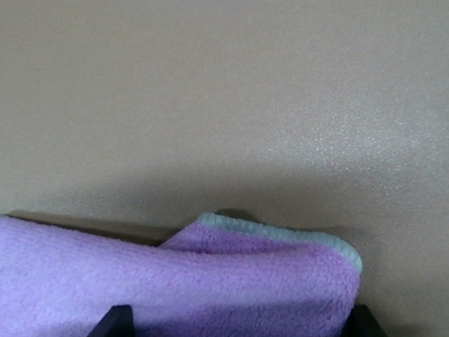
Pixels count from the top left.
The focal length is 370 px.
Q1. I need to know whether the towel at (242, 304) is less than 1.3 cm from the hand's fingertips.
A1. No

